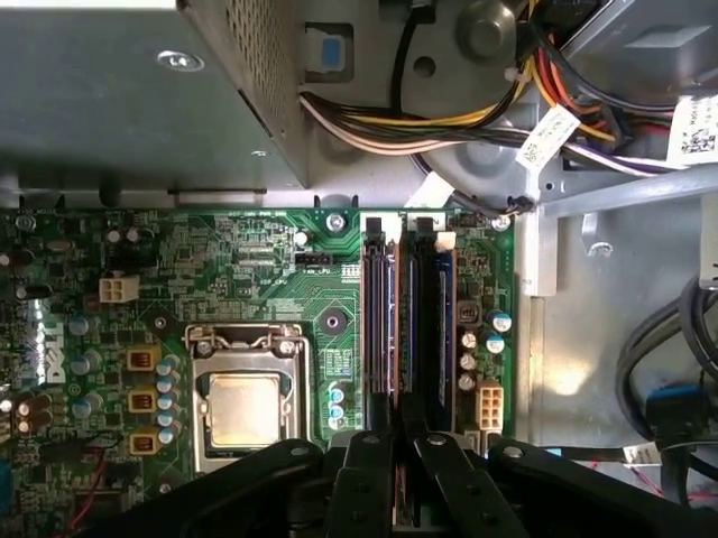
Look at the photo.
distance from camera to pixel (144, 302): 7.5 inches.
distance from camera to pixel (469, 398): 7.4 inches.
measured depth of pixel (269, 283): 7.6 inches.
